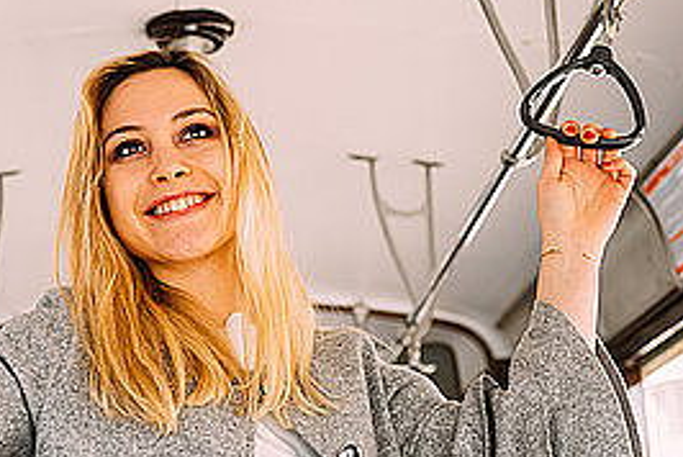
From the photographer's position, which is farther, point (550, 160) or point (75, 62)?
point (75, 62)

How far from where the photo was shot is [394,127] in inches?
188

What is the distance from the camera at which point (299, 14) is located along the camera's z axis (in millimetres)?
3887

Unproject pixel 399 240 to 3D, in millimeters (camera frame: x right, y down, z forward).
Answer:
(210, 42, 5831)

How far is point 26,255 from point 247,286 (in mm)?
4507

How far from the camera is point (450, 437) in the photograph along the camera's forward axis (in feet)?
4.90

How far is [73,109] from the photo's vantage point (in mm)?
4489

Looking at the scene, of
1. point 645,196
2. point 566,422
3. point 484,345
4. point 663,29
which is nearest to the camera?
point 566,422

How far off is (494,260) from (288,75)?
7.06 feet

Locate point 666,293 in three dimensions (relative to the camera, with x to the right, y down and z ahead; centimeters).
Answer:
(103, 21, 514)

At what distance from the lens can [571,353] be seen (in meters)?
1.45

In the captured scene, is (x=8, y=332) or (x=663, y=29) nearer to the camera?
(x=8, y=332)

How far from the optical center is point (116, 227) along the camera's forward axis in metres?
1.54

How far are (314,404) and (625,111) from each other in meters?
3.28

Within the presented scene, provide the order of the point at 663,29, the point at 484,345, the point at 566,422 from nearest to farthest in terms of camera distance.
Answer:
the point at 566,422 → the point at 663,29 → the point at 484,345

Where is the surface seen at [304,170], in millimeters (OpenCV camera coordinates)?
(-121, -187, 5125)

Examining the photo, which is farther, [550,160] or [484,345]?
[484,345]

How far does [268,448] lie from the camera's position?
143 cm

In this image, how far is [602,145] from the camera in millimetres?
1565

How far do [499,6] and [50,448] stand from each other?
2649 mm

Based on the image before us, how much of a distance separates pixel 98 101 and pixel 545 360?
52 cm

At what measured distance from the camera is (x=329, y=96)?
451 centimetres

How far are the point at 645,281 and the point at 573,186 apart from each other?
3.80 meters
